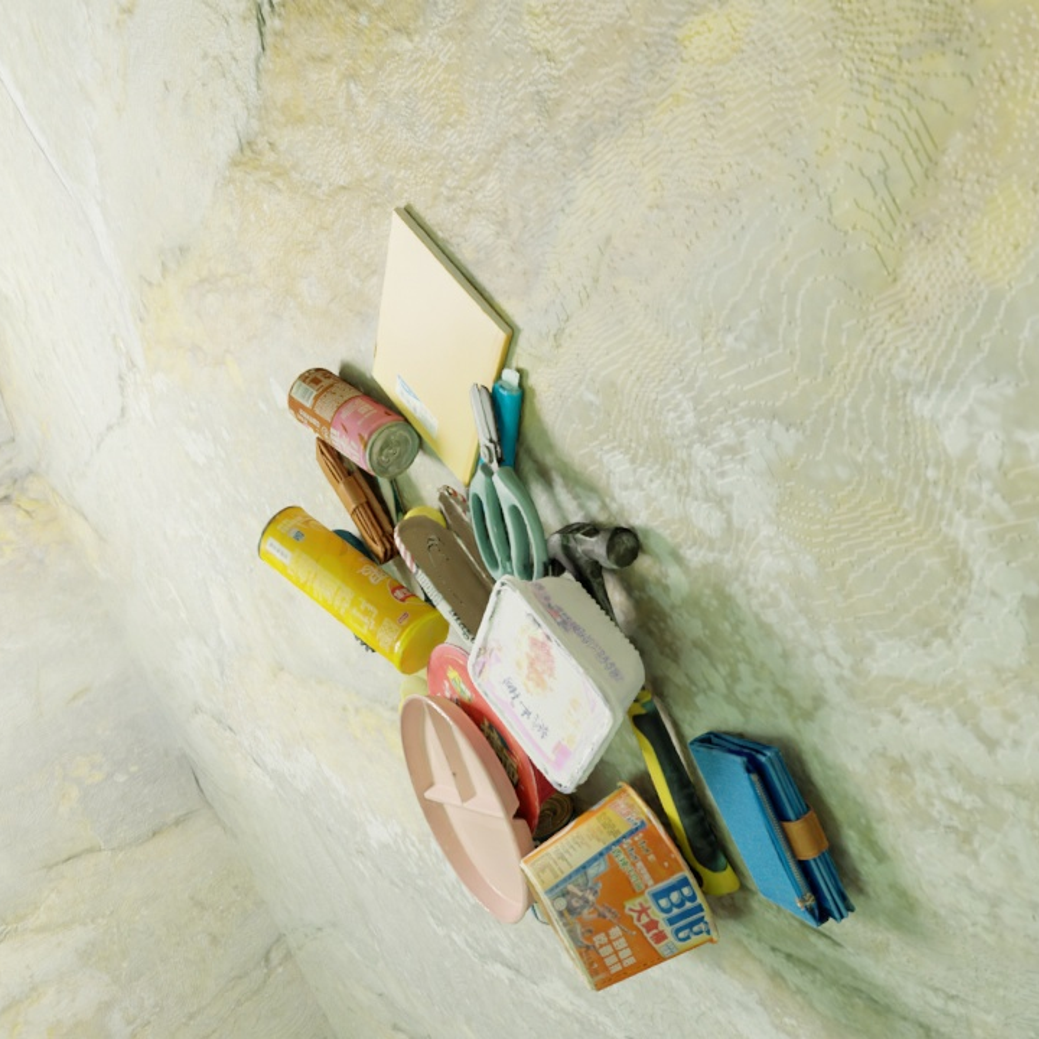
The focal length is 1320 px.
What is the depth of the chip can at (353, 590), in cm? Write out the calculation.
Edge pixels: (267, 524), (432, 651)
Actual size parallel to the image plane ≈ 20.9 cm
Size in pixels = sqrt((432 - 267)^2 + (651 - 524)^2) = 208 px
Depth = focal length * actual size / size in pixels = 1320 * 20.9 / 208 = 132.6 cm
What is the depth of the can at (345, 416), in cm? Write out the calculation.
Edge pixels: (294, 380), (412, 464)
Actual size parallel to the image plane ≈ 13.2 cm
Size in pixels = sqrt((412 - 294)^2 + (464 - 380)^2) = 145 px
Depth = focal length * actual size / size in pixels = 1320 * 13.2 / 145 = 120.2 cm
